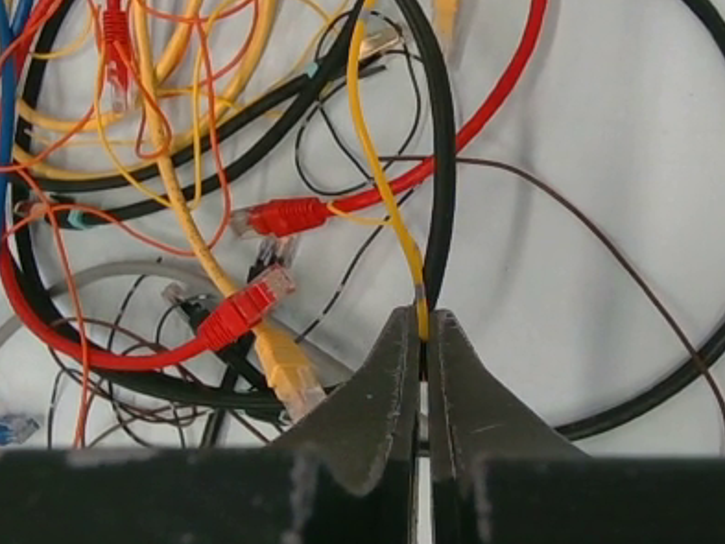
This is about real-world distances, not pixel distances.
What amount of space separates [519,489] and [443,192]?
18.3 centimetres

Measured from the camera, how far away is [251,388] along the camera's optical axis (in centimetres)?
29.6

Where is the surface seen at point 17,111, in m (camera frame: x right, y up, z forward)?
(-0.169, 0.079, 0.367)

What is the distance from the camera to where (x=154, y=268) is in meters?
0.33

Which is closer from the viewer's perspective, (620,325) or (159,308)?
(620,325)

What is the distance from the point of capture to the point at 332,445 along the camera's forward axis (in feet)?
0.27

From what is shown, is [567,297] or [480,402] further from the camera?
[567,297]

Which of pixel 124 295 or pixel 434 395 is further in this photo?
pixel 124 295

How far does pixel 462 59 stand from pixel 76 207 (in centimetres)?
19.2

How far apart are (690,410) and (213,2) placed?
0.864 ft

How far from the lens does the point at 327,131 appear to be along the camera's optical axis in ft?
0.98

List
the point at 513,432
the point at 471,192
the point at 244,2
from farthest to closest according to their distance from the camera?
the point at 244,2, the point at 471,192, the point at 513,432

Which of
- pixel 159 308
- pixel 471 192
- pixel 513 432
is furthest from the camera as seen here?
pixel 159 308

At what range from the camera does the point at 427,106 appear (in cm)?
28.1

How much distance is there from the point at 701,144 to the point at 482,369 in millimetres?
173

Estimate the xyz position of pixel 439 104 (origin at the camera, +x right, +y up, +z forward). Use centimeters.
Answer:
(2.3, 5.0, 21.3)

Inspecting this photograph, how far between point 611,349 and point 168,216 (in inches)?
7.89

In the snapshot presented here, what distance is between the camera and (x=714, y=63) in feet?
0.77

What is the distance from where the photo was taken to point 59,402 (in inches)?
14.15

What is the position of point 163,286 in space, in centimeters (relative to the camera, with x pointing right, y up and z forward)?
(-8.9, -0.6, 33.3)

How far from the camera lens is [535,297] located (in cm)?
26.0

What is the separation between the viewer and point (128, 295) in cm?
34.2

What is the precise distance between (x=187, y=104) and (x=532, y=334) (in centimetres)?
18.6
